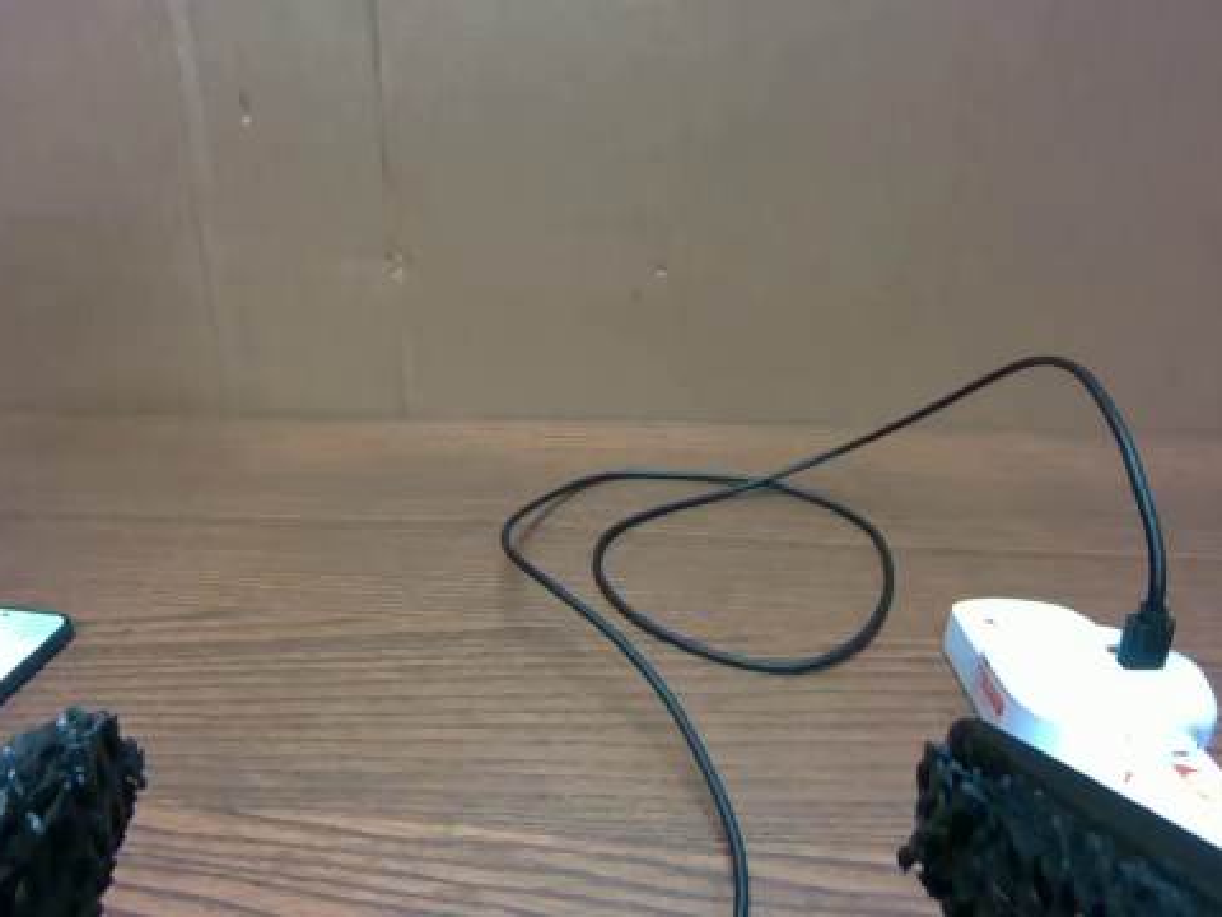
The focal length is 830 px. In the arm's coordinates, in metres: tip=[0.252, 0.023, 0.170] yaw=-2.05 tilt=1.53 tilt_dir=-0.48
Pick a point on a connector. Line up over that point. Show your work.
Connector: at (1146, 635)
Spot straight below the gripper: below the picture
Offset right in the picture ~ 0.203 m
Offset up in the picture ~ 0.154 m
Picture right, in the arm's axes = (cos(yaw), sin(yaw)) = (cos(-2.05), sin(-2.05)) = (-0.461, -0.887)
Picture up, in the arm's axes = (-sin(yaw), cos(yaw)) = (0.887, -0.461)
Move = offset right * picture right + offset up * picture up = 0.203 * (-0.461, -0.887) + 0.154 * (0.887, -0.461) = (0.043, -0.251) m
New position = tip + move = (0.252, 0.023) + (0.043, -0.251) = (0.295, -0.228) m
Distance to move = sqrt(0.043**2 + (-0.251)**2) = 0.255 m
Already lined up (within 0.02 m)? 0.255 >= 0.02, so no
